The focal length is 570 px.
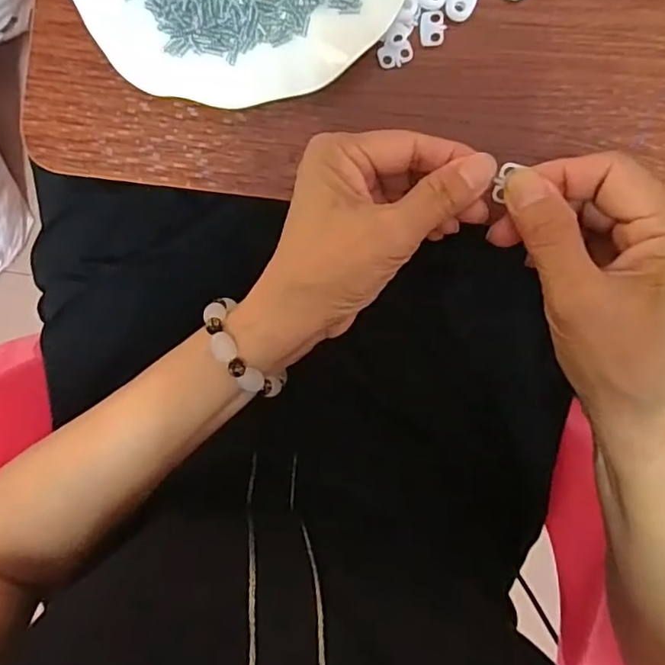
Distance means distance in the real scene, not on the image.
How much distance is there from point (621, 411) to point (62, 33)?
1.116 ft

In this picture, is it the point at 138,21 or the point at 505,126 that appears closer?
the point at 138,21

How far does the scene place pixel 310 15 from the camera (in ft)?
0.95

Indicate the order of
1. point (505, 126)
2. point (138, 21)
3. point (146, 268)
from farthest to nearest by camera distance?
point (146, 268)
point (505, 126)
point (138, 21)

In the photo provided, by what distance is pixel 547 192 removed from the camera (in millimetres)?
245

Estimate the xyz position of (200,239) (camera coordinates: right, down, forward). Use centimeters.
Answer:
(-11.1, -7.8, 46.4)

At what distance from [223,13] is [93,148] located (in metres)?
0.11

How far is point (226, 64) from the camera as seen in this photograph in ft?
0.95

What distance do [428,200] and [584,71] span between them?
0.479 ft

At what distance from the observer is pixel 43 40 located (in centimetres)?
29.8

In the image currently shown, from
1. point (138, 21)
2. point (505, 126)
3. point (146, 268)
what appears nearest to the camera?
point (138, 21)

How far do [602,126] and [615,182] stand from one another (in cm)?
9.1

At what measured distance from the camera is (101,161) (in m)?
0.31

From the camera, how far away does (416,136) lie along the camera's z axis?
0.26 meters

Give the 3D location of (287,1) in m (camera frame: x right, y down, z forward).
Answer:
(-0.025, -0.180, 0.291)

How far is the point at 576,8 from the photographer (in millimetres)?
302

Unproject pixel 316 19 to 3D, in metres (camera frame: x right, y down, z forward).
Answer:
(-0.009, -0.169, 0.290)

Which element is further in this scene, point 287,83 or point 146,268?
point 146,268

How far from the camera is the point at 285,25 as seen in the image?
0.29 meters

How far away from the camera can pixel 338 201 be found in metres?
0.24

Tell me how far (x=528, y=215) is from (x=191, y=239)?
0.29m

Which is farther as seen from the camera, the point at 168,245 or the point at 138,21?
the point at 168,245

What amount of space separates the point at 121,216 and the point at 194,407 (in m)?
0.22
